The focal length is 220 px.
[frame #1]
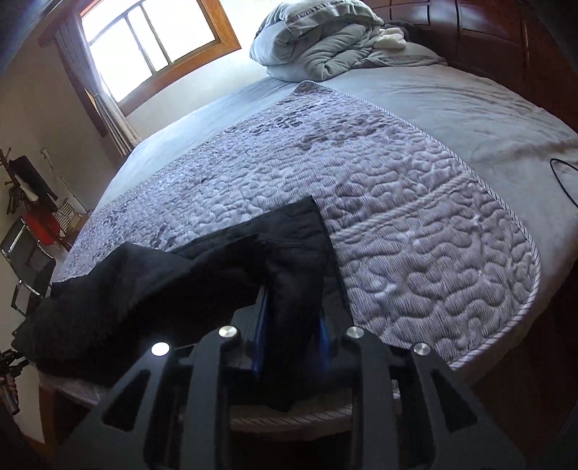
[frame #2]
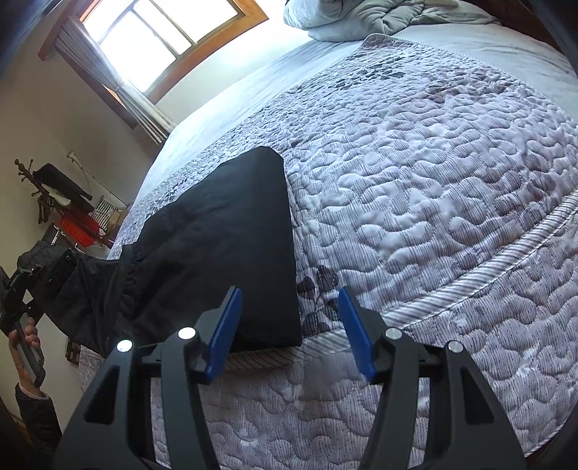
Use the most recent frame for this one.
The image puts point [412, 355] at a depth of 2.4 in.
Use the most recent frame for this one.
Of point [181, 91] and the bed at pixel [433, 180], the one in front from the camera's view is the bed at pixel [433, 180].
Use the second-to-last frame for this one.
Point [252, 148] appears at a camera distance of 18.1 in.
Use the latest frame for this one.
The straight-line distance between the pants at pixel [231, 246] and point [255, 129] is 15.5 in.
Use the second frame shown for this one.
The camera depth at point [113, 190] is 83.2 in.
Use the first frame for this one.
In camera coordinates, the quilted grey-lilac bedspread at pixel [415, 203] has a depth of 8.7 in.
